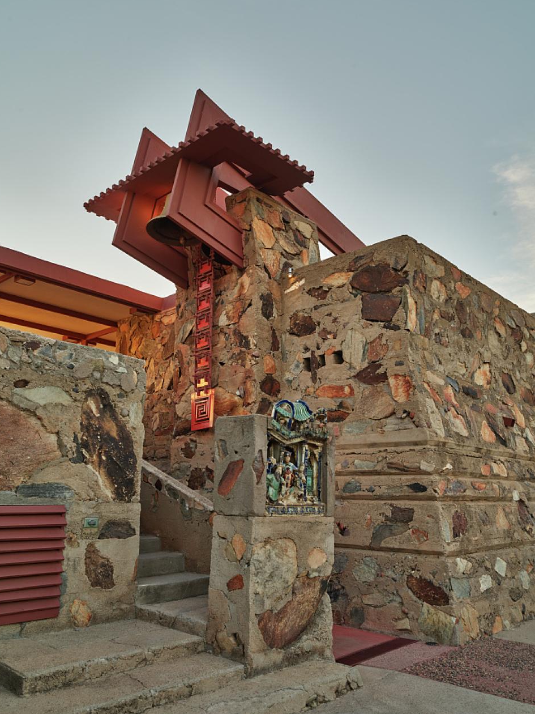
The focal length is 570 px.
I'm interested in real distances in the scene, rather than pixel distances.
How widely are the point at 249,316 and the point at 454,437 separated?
274cm

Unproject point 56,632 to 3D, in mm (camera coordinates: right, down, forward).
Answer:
(-1354, 1767, 3610)

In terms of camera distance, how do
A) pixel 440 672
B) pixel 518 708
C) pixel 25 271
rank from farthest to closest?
pixel 25 271 > pixel 440 672 > pixel 518 708

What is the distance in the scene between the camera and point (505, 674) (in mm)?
3736

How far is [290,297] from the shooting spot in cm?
696

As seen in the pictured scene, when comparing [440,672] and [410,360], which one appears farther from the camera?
[410,360]

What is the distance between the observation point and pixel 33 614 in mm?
3536

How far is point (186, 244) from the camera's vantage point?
742 cm

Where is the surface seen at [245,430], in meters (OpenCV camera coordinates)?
(-0.13, 0.46, 3.56)

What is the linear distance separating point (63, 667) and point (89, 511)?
123cm

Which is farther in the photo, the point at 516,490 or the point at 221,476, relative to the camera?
the point at 516,490

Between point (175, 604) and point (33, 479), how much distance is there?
1.38 metres

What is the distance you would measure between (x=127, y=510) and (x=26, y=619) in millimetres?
956

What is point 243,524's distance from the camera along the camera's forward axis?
11.3 feet

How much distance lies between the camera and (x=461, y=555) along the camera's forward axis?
16.2ft

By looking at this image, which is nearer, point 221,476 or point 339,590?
point 221,476

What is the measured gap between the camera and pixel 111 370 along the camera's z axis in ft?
14.1

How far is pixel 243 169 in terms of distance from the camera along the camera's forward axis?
7.54m

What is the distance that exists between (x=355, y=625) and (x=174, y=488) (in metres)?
2.06

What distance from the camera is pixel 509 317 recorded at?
7.61m

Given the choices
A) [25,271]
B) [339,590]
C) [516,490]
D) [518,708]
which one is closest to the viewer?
[518,708]

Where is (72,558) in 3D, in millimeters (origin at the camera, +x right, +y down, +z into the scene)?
(-1313, 1353, 3795)

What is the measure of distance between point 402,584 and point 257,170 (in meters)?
5.00
